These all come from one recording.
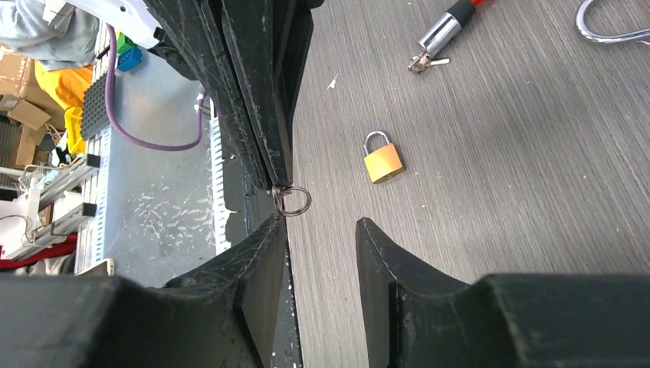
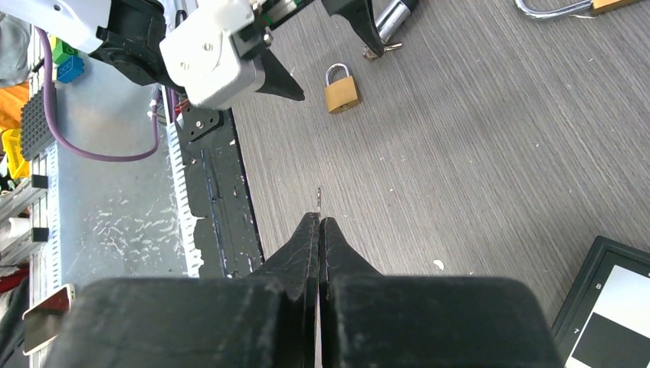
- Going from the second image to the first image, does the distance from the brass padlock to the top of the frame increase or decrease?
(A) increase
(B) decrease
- (A)
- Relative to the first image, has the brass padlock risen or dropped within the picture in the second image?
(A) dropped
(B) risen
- (B)
